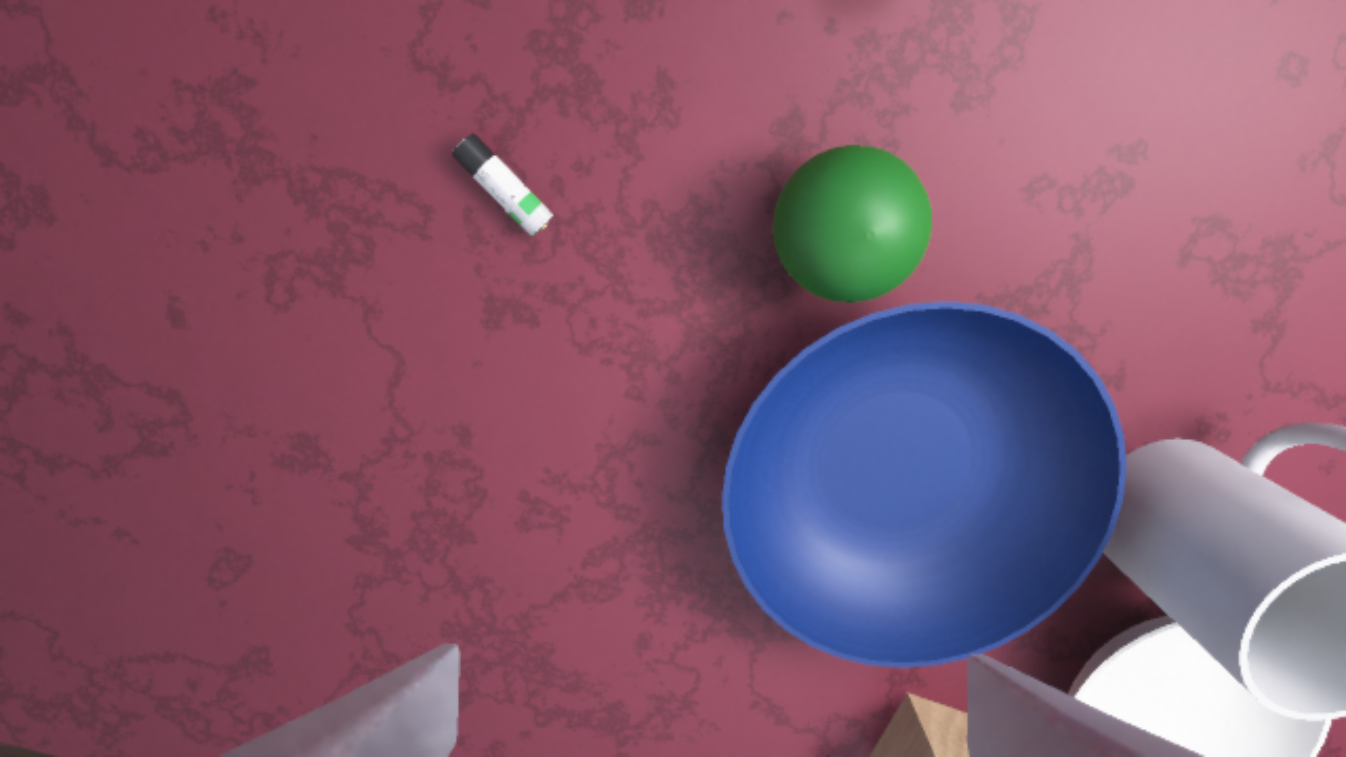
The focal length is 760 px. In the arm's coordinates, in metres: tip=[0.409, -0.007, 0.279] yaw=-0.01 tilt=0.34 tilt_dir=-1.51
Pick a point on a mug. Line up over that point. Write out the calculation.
Mug: at (1239, 560)
Going straight down, the gripper lands at: (680, 326)
Offset right in the picture ~ 0.231 m
Offset up in the picture ~ -0.073 m
Picture right, in the arm's axes = (cos(yaw), sin(yaw)) = (cos(-0.01), sin(-0.01)) = (1.000, -0.010)
Picture up, in the arm's axes = (-sin(yaw), cos(yaw)) = (0.010, 1.000)
Move = offset right * picture right + offset up * picture up = 0.231 * (1.000, -0.010) + (-0.073) * (0.010, 1.000) = (0.230, -0.075) m
New position = tip + move = (0.409, -0.007) + (0.230, -0.075) = (0.639, -0.082) m
Distance to move = sqrt(0.230**2 + (-0.075)**2) = 0.242 m
Lined up before the move (within 0.02 m)? 0.242 >= 0.02, so no
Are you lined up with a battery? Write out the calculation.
Battery: at (501, 183)
Going straight down, the gripper lands at: (680, 326)
Offset right in the picture ~ -0.082 m
Offset up in the picture ~ 0.068 m
Picture right, in the arm's axes = (cos(yaw), sin(yaw)) = (cos(-0.01), sin(-0.01)) = (1.000, -0.010)
Picture up, in the arm's axes = (-sin(yaw), cos(yaw)) = (0.010, 1.000)
Move = offset right * picture right + offset up * picture up = -0.082 * (1.000, -0.010) + 0.068 * (0.010, 1.000) = (-0.081, 0.069) m
New position = tip + move = (0.409, -0.007) + (-0.081, 0.069) = (0.328, 0.062) m
Distance to move = sqrt((-0.081)**2 + 0.069**2) = 0.106 m
Lined up (within 0.02 m)? 0.106 >= 0.02, so no
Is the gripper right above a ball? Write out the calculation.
Ball: at (852, 223)
Going straight down, the gripper lands at: (680, 326)
Offset right in the picture ~ 0.065 m
Offset up in the picture ~ 0.059 m
Picture right, in the arm's axes = (cos(yaw), sin(yaw)) = (cos(-0.01), sin(-0.01)) = (1.000, -0.010)
Picture up, in the arm's axes = (-sin(yaw), cos(yaw)) = (0.010, 1.000)
Move = offset right * picture right + offset up * picture up = 0.065 * (1.000, -0.010) + 0.059 * (0.010, 1.000) = (0.066, 0.058) m
New position = tip + move = (0.409, -0.007) + (0.066, 0.058) = (0.475, 0.051) m
Distance to move = sqrt(0.066**2 + 0.058**2) = 0.088 m
Lined up (within 0.02 m)? 0.088 >= 0.02, so no
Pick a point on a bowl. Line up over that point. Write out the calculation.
Bowl: at (924, 484)
Going straight down, the gripper lands at: (680, 326)
Offset right in the picture ~ 0.130 m
Offset up in the picture ~ -0.083 m
Picture right, in the arm's axes = (cos(yaw), sin(yaw)) = (cos(-0.01), sin(-0.01)) = (1.000, -0.010)
Picture up, in the arm's axes = (-sin(yaw), cos(yaw)) = (0.010, 1.000)
Move = offset right * picture right + offset up * picture up = 0.130 * (1.000, -0.010) + (-0.083) * (0.010, 1.000) = (0.129, -0.084) m
New position = tip + move = (0.409, -0.007) + (0.129, -0.084) = (0.538, -0.091) m
Distance to move = sqrt(0.129**2 + (-0.084)**2) = 0.154 m
Lined up before the move (within 0.02 m)? 0.154 >= 0.02, so no
